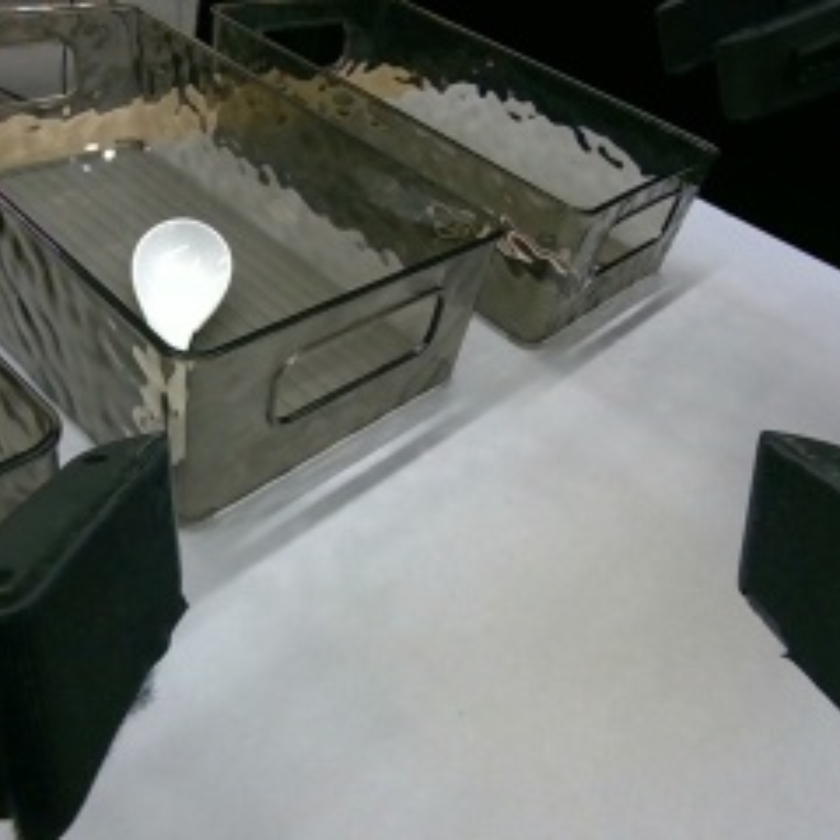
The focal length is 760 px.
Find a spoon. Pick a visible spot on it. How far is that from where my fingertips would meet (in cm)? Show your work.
Where the fingertips would meet: pixel (466, 471), depth ≈ 11.4 cm
Spoon: pixel (183, 257), depth ≈ 33.6 cm
Forward = object depth - fingertip depth = 33.6 - 11.4 = 22.2 cm
Right of the fingertips ≈ -10.6 cm
Down from the fingertips ≈ -8.0 cm
Distance = √(forward² + right² + down²) = √(22.2² + (-10.6)² + (-8.0)²) = 25.9 cm
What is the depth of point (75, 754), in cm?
7.1
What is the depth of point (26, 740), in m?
0.065
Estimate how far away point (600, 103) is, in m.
0.454
